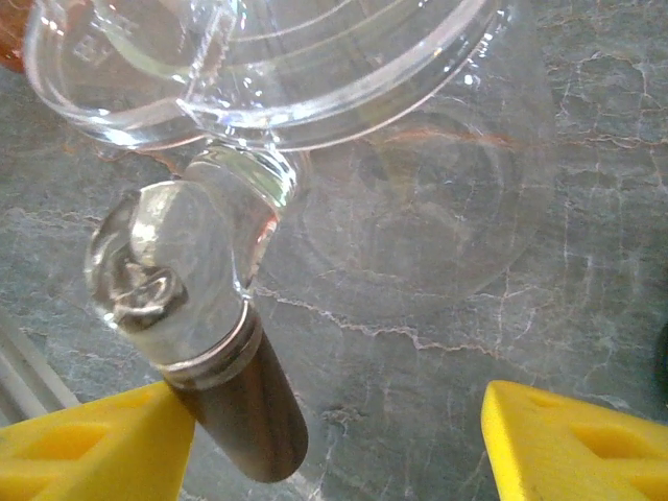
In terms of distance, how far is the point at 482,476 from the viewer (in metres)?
0.13

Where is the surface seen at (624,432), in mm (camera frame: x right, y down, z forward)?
(49, 32, 69)

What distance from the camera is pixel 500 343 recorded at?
0.454 feet

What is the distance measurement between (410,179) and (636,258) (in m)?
0.08

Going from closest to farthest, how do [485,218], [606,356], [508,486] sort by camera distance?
[508,486] < [606,356] < [485,218]

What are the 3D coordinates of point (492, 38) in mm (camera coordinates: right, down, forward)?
(66, -90, 175)

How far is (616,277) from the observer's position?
0.13 metres

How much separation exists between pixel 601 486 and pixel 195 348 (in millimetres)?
61

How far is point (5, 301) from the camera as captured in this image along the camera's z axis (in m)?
0.21

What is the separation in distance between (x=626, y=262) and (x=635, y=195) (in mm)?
25

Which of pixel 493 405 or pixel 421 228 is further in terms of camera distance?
pixel 421 228

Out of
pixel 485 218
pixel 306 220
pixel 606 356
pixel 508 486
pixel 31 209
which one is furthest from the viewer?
pixel 31 209

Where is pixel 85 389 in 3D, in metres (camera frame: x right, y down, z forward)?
(-0.114, 0.064, 0.182)

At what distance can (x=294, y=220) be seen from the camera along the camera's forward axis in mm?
177

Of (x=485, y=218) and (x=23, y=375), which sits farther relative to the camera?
(x=23, y=375)

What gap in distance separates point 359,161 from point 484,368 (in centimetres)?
9.7

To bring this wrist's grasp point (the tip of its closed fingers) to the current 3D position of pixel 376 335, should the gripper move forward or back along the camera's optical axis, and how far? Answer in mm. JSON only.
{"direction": "forward", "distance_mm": 58}

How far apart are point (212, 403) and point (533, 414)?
0.06 meters

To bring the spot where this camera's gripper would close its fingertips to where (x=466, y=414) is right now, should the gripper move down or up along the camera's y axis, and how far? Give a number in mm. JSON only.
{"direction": "down", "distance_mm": 21}

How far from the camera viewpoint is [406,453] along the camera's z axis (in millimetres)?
136

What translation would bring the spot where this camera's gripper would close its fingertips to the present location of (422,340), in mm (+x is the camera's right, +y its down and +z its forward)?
(30, -2, 53)

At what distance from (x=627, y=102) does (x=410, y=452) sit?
0.15 m

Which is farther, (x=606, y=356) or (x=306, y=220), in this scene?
(x=306, y=220)

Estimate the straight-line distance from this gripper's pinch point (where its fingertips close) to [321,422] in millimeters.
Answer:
61

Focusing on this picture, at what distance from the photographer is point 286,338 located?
0.529 feet

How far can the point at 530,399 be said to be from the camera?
0.262 ft

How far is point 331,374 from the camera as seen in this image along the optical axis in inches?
5.98
